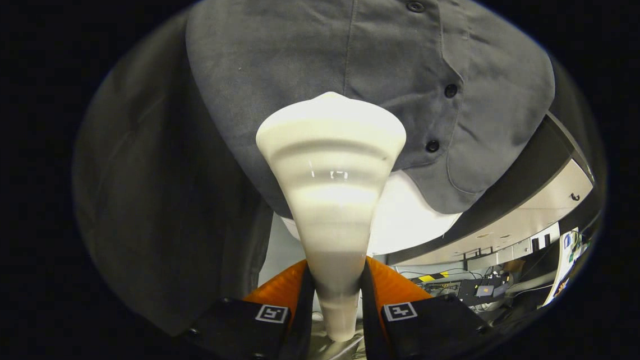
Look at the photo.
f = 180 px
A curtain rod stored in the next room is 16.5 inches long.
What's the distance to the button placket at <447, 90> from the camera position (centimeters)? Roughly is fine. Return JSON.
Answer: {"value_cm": 12}
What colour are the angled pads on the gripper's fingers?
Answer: Orange
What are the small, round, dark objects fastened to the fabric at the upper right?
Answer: They are buttons.
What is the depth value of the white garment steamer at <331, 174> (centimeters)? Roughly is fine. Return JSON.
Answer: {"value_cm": 11}
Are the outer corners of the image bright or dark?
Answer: Dark
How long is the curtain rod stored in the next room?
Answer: The curtain rod is 16.5 inches long.
